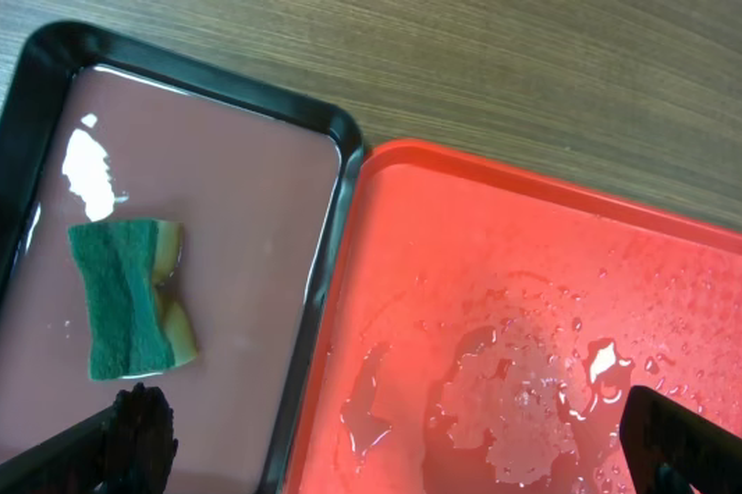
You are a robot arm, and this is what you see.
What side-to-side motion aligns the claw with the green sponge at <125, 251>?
left by 15.3 cm
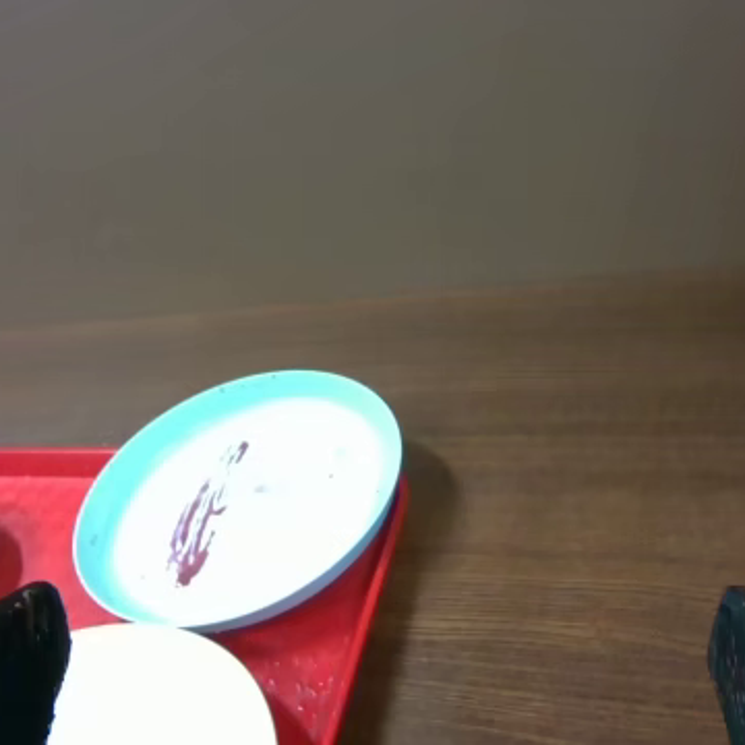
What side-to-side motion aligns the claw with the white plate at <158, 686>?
left by 9.8 cm
